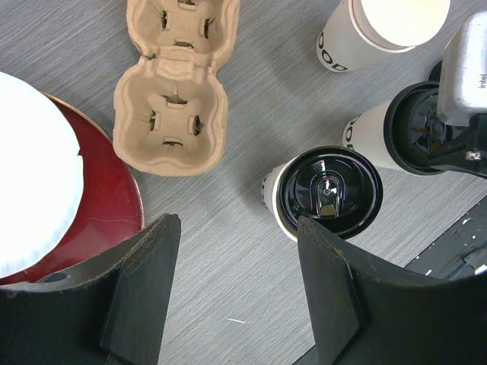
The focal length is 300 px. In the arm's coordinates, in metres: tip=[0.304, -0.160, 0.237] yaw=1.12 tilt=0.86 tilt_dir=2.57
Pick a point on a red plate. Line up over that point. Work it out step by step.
Red plate: at (109, 218)
Going straight down, the gripper lands at: (213, 194)
Offset right in the picture ≈ -0.122 m
Offset up in the picture ≈ -0.027 m
Picture right, in the arm's axes = (cos(yaw), sin(yaw)) = (cos(1.12), sin(1.12)) = (0.436, 0.900)
Picture up, in the arm's axes = (-sin(yaw), cos(yaw)) = (-0.900, 0.436)
Move = offset right × picture right + offset up × picture up = -0.122 × (0.436, 0.900) + (-0.027) × (-0.900, 0.436) = (-0.029, -0.122) m
Target = tip + move = (0.304, -0.160) + (-0.029, -0.122) = (0.275, -0.282) m
Length of the move = √((-0.029)² + (-0.122)²) = 0.125 m
Already lined up (within 0.02 m)? 0.125 ≥ 0.02, so no
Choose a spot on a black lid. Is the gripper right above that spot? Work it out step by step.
Black lid: at (330, 185)
Going straight down, the gripper lands at: (213, 194)
Offset right in the picture ≈ 0.100 m
Offset up in the picture ≈ 0.014 m
Picture right, in the arm's axes = (cos(yaw), sin(yaw)) = (cos(1.12), sin(1.12)) = (0.436, 0.900)
Picture up, in the arm's axes = (-sin(yaw), cos(yaw)) = (-0.900, 0.436)
Move = offset right × picture right + offset up × picture up = 0.100 × (0.436, 0.900) + 0.014 × (-0.900, 0.436) = (0.031, 0.096) m
Target = tip + move = (0.304, -0.160) + (0.031, 0.096) = (0.335, -0.064) m
Length of the move = √(0.031² + 0.096²) = 0.101 m
Lined up (within 0.02 m)? 0.101 ≥ 0.02, so no
